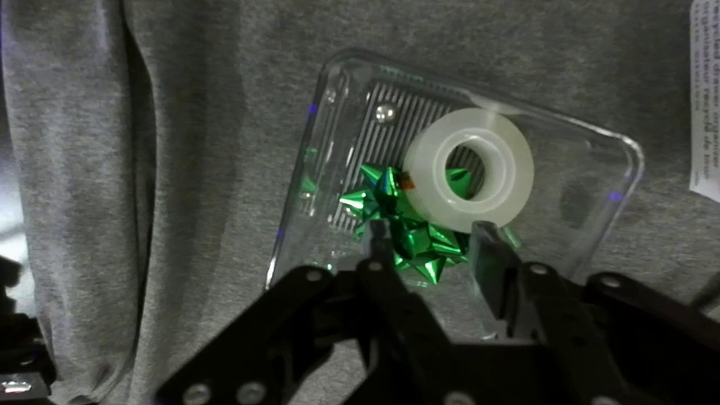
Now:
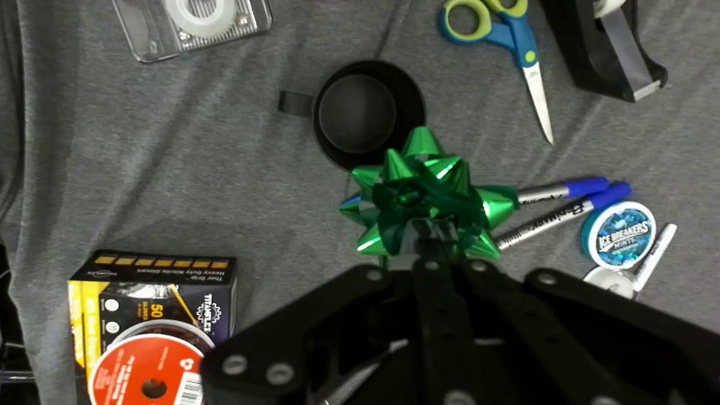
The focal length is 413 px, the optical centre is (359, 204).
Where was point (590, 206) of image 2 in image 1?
out of view
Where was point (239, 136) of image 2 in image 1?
hidden
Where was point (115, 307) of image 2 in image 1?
out of view
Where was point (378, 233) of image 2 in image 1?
moved
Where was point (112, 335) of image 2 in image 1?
out of view
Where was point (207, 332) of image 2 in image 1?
out of view
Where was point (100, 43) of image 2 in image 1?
[270, 216]
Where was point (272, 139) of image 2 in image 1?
hidden
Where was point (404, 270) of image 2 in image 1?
on the gripper
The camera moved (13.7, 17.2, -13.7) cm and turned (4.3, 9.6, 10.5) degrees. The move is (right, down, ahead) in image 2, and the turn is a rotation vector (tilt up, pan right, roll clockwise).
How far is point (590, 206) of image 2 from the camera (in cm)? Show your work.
In image 1: out of view, so can't triangulate
Depth by eye ≈ 46.2 cm
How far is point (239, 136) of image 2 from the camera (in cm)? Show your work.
In image 1: hidden, so can't triangulate
Depth by eye ≈ 38.9 cm
